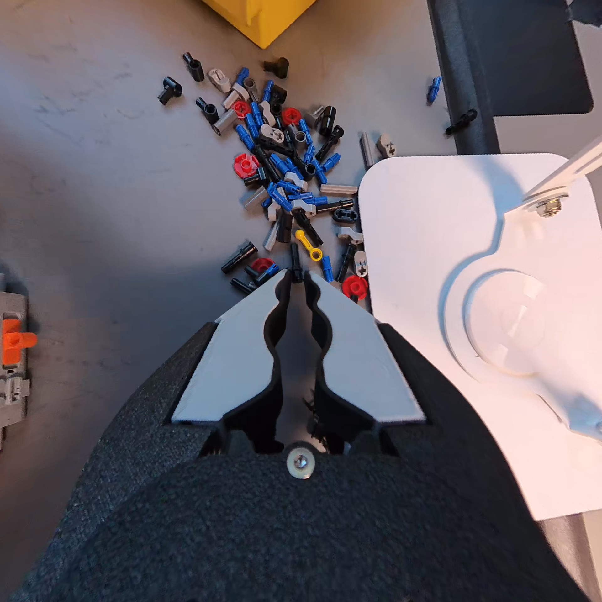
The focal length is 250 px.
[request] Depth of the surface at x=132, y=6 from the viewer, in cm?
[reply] 16.7 cm
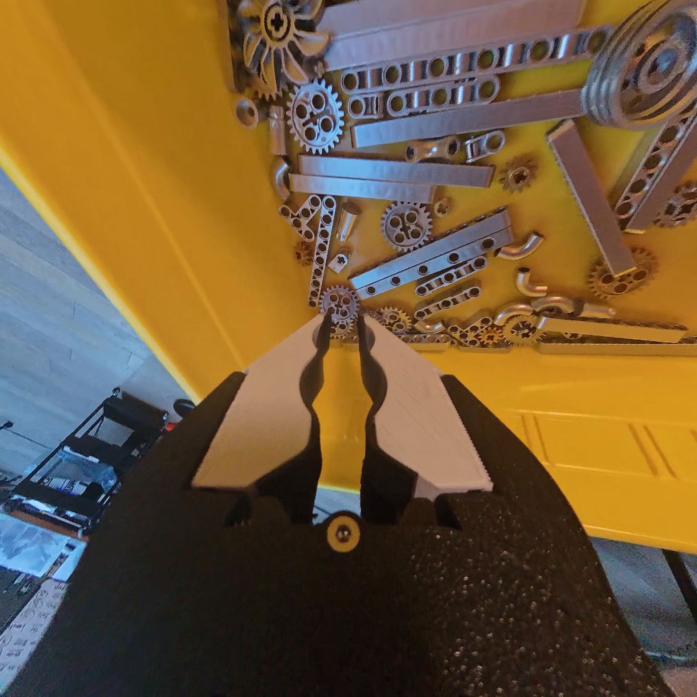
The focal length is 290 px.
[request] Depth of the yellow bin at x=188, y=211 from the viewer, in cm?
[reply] 10.4 cm
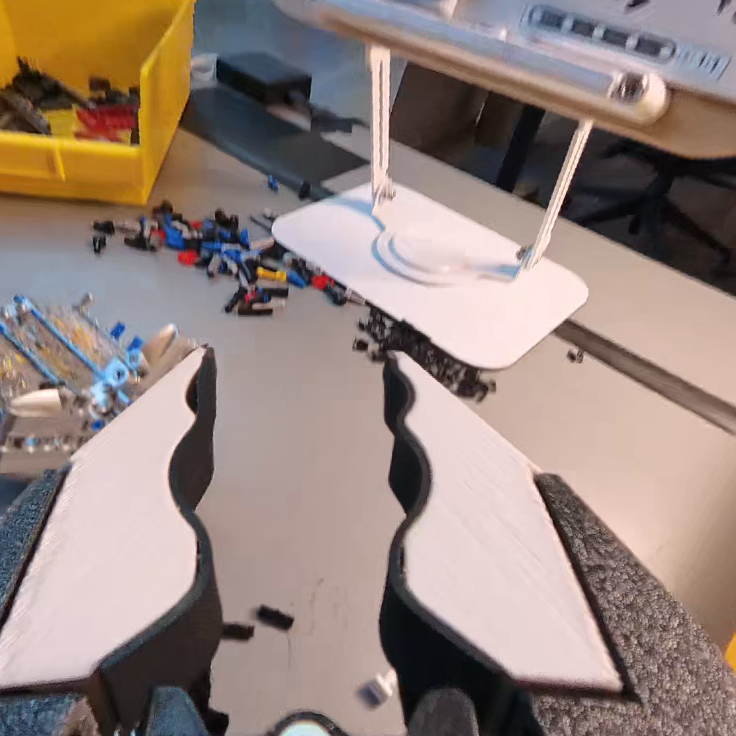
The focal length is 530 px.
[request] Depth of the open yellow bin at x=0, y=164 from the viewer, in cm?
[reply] 38.6 cm
